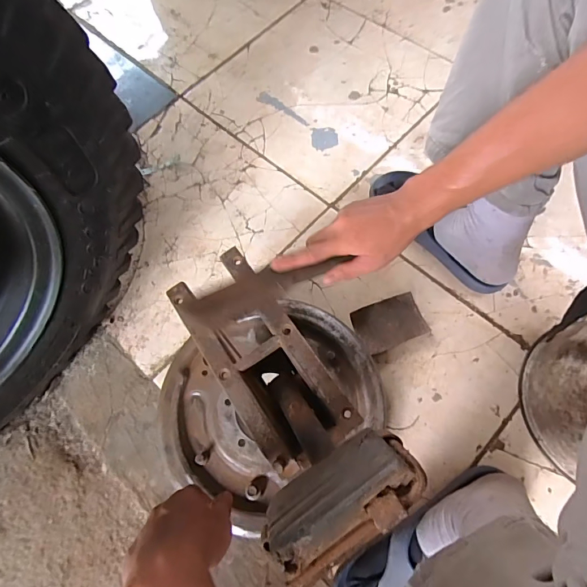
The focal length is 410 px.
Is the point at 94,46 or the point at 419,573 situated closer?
the point at 419,573

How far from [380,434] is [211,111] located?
746 millimetres

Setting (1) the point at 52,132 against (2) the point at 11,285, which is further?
(2) the point at 11,285

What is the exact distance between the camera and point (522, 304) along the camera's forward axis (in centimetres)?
61.6

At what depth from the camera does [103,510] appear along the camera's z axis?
1.847 feet

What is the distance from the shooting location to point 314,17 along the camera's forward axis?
2.923ft

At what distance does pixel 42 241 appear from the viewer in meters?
0.440

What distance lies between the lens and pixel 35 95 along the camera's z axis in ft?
1.050

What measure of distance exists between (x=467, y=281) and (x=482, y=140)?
0.294 meters

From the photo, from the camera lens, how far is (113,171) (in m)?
0.445

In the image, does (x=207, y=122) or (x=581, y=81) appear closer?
(x=581, y=81)

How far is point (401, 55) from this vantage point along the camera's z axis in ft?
2.767

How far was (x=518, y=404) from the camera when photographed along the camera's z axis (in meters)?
0.562

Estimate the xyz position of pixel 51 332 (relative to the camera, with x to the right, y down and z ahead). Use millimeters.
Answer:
(-314, 51, 533)

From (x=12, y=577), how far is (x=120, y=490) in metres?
0.162

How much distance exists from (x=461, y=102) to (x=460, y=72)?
0.032 m

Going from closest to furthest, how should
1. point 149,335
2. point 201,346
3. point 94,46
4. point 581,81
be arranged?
point 581,81, point 201,346, point 149,335, point 94,46

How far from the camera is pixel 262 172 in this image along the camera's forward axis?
2.442ft

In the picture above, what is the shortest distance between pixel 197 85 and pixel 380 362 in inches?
25.96

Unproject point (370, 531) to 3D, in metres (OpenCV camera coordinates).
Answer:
(0.038, 0.117, 0.202)

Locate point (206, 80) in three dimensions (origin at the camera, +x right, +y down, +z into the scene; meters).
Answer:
(-0.177, -0.432, 0.833)

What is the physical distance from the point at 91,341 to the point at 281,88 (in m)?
0.589

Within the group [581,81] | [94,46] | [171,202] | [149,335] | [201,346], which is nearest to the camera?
[581,81]
